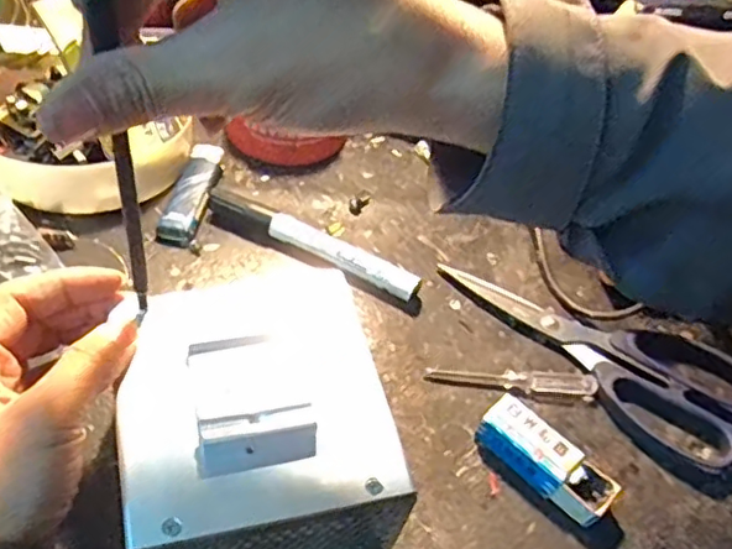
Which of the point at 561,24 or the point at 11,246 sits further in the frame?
the point at 11,246

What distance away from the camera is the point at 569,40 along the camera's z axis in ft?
0.700

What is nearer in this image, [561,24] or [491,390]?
[561,24]

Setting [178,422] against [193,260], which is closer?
[178,422]

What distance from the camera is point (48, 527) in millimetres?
226

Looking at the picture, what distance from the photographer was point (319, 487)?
10.31 inches

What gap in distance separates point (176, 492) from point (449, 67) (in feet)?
0.566

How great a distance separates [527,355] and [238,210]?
0.192 meters

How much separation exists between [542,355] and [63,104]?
0.303m

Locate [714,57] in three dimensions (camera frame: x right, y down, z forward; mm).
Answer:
(106, -67, 230)

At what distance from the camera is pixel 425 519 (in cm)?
33.9

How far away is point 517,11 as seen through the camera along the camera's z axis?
8.45 inches

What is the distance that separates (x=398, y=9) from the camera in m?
0.198

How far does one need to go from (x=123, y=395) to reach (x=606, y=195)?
0.191m

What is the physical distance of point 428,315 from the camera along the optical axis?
0.417 meters

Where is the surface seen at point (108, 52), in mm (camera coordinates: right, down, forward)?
(-74, -64, 197)

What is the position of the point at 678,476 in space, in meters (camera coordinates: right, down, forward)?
(0.157, 0.103, 0.375)

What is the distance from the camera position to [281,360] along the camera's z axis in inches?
11.35

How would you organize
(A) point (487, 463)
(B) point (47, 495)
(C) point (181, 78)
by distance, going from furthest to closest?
(A) point (487, 463)
(B) point (47, 495)
(C) point (181, 78)

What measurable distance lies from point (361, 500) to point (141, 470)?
0.269ft

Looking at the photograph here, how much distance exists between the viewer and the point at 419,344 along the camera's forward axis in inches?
15.85

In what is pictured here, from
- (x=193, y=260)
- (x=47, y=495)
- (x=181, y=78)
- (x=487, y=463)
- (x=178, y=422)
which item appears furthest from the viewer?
(x=193, y=260)

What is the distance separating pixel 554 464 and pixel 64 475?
0.738 feet
